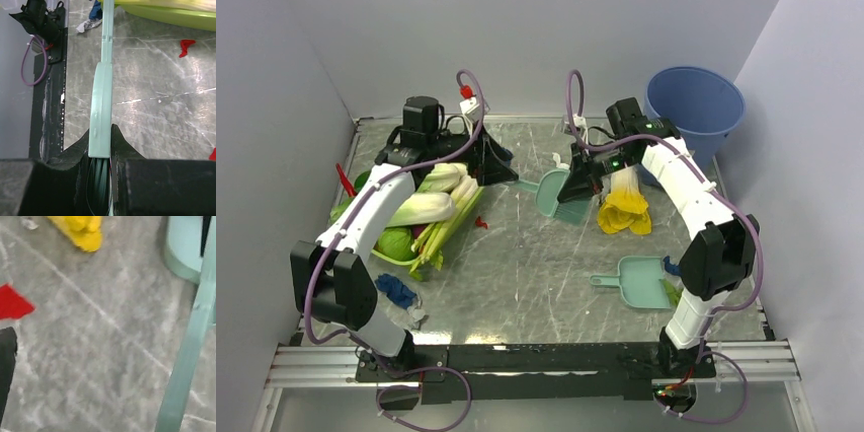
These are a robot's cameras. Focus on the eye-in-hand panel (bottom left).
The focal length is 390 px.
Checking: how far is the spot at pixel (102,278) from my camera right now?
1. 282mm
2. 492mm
2.
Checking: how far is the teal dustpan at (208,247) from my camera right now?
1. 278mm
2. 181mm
2.
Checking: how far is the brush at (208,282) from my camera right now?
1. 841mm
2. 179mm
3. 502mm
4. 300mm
2.
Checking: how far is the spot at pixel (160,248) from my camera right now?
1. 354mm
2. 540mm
2.
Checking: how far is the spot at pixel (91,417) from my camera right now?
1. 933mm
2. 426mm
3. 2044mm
2.
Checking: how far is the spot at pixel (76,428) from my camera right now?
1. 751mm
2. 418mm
2.
